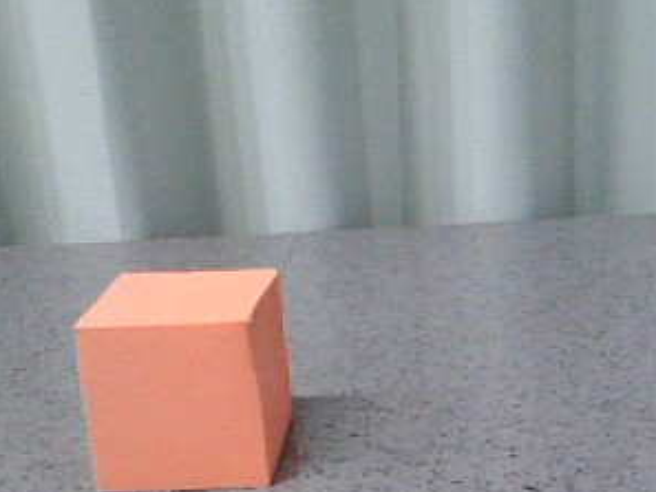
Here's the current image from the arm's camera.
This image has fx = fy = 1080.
Does the gap between the lens and the orange cube at (182,380) exceed 20 cm? Return a boolean.
true
Taking 100 cm as the threshold, is pixel (584,274) beyond it from the camera? Return a boolean.
false
What depth does the camera see pixel (643,58) at?
Its depth is about 66.4 cm.
Please tell me the depth of pixel (323,69) as seen from the camera.
It's 68.6 cm away.
Straight-line distance, the orange cube at (182,380) to pixel (341,153)?
Looks like 35.9 cm.
What distance is pixel (341,153) from the camera at?
The camera is 70.6 cm from pixel (341,153).
